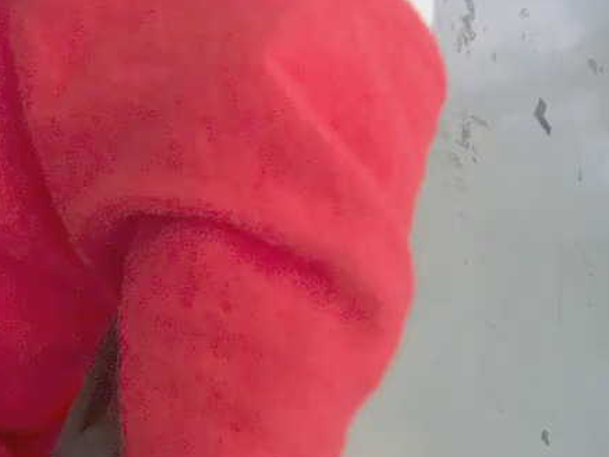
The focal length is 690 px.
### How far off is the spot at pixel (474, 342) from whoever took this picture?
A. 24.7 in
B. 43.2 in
B. 43.2 in

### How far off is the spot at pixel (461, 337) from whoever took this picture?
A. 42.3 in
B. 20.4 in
A. 42.3 in

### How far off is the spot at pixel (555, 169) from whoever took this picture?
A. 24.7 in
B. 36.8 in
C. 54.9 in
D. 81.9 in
C. 54.9 in

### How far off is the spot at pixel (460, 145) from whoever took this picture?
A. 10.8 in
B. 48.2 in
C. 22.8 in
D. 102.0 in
B. 48.2 in

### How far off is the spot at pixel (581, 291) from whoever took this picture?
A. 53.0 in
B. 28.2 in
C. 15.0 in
A. 53.0 in

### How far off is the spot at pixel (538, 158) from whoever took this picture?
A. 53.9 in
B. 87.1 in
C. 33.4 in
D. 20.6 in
A. 53.9 in

